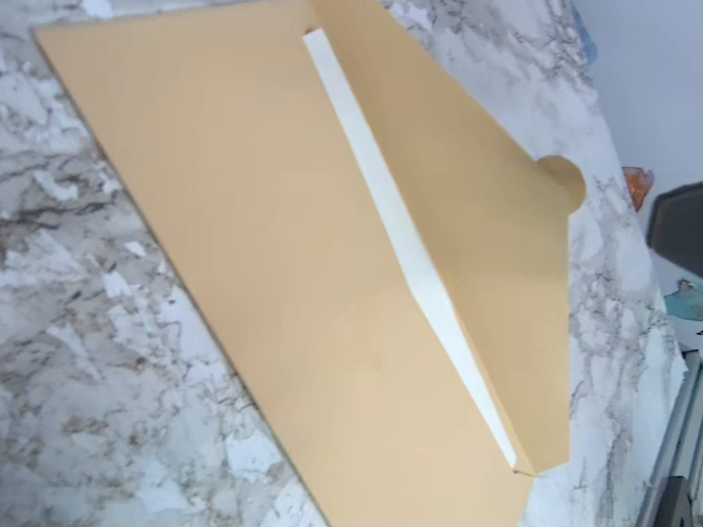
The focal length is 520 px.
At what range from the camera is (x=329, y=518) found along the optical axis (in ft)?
0.50

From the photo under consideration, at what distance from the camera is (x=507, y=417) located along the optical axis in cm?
23.7

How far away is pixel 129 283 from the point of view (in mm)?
131

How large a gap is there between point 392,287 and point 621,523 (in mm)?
228

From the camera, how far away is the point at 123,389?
12.2 centimetres

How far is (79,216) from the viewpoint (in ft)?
0.42

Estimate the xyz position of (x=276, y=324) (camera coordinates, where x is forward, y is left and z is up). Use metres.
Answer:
(0.159, 0.023, -0.018)

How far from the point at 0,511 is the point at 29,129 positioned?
0.256 feet

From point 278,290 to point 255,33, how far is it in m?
0.08

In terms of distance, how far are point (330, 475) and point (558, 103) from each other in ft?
1.12

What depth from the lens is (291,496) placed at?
14.6cm

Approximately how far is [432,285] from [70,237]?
5.56 inches

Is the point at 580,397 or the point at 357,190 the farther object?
the point at 580,397

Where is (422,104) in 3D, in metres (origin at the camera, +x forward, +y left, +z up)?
(0.239, -0.032, 0.064)

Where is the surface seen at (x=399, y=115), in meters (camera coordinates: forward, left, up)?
(0.233, -0.021, 0.058)

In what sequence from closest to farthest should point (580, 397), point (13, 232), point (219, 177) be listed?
point (13, 232) → point (219, 177) → point (580, 397)

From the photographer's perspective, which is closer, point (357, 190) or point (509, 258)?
point (357, 190)

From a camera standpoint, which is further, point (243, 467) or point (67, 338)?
point (243, 467)

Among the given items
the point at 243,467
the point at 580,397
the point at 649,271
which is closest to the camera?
the point at 243,467

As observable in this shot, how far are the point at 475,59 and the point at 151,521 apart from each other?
0.931 ft

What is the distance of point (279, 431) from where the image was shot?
0.15 meters

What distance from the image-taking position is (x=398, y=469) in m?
0.18

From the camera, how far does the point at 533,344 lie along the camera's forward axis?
0.809 feet
